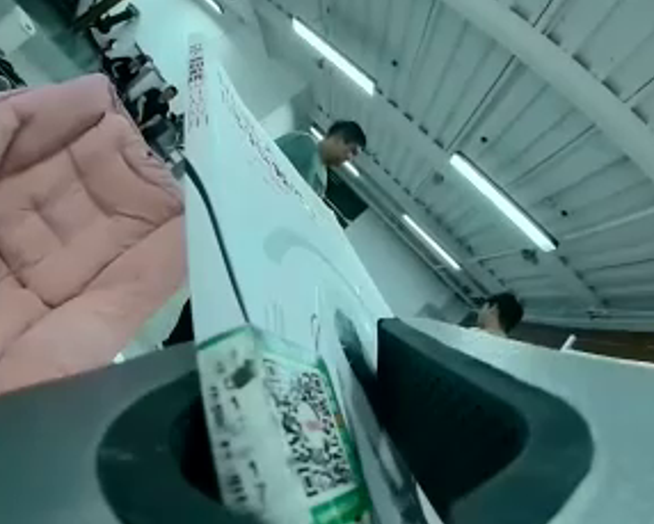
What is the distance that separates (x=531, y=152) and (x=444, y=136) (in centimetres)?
102.9

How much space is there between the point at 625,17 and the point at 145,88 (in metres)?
5.28

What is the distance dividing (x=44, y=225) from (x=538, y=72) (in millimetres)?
2517

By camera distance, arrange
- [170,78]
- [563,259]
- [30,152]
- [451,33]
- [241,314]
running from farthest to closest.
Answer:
[170,78] > [563,259] > [451,33] > [30,152] > [241,314]

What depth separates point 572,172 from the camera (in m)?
2.37

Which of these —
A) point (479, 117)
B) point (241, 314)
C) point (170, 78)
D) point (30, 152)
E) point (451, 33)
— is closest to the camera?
point (241, 314)

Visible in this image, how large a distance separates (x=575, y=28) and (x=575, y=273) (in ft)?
9.29

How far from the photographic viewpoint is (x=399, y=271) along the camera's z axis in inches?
200.87

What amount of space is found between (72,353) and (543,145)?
305.4cm

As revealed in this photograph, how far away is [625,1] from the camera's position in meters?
1.05

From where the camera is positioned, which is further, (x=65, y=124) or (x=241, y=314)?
(x=65, y=124)

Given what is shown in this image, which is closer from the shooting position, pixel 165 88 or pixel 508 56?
pixel 508 56

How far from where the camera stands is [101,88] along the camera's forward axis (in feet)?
2.76

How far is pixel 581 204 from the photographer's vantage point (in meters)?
2.56

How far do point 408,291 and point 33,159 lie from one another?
4896 mm

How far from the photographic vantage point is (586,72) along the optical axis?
156.2 centimetres

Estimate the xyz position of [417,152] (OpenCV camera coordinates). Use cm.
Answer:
(113.4, -132.9, 404.8)

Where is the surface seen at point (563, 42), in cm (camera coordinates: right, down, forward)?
(146.1, -123.4, 153.1)

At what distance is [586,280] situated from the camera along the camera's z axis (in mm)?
3391

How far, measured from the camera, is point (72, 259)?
2.622ft

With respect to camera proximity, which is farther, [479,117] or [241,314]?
[479,117]

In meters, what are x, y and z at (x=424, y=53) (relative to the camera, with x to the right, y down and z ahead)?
(0.874, -1.798, 2.586)

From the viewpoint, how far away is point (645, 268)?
2499 millimetres
